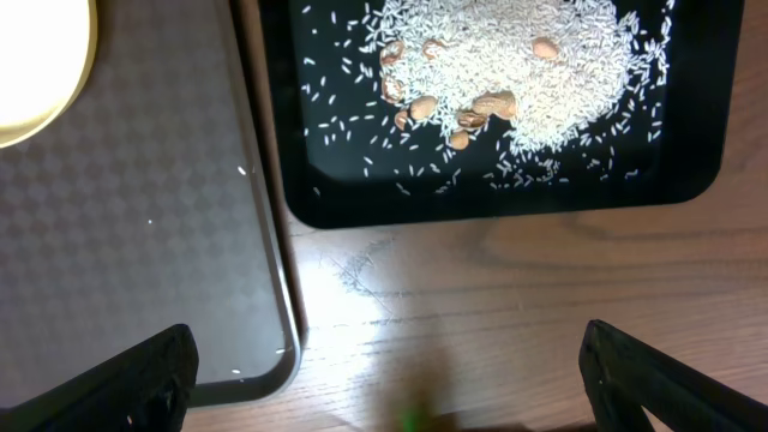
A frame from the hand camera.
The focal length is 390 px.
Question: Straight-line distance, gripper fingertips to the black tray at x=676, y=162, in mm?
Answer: 279 mm

